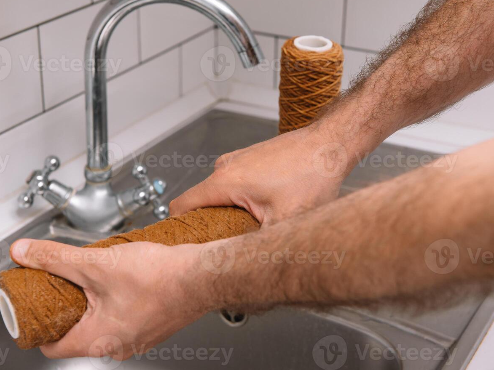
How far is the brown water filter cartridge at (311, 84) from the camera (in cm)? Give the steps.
Edge pixels: (306, 35), (302, 127)
Actual size: about 11.0 cm
Size in the image = sqrt((306 - 302)^2 + (127 - 35)^2) = 92 px
Focal length: about 670 px
Depth = focal length * actual size / size in the image = 670 * 11.0 / 92 = 80.1 cm
